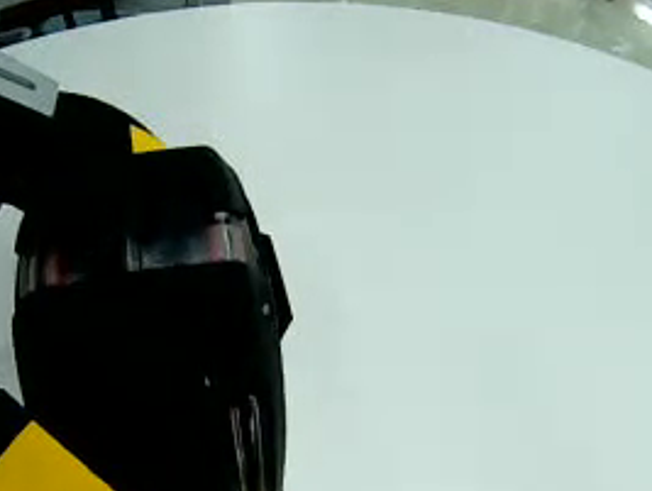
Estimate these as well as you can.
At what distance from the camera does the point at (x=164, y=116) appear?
~27.3 cm
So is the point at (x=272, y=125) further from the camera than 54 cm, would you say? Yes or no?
no
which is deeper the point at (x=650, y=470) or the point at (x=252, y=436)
the point at (x=650, y=470)
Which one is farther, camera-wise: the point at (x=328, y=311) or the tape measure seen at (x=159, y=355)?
the point at (x=328, y=311)
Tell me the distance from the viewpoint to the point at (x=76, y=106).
~13.6 cm
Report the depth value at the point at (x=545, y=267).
~21.2 cm
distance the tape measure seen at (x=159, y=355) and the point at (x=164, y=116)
~22.6 cm
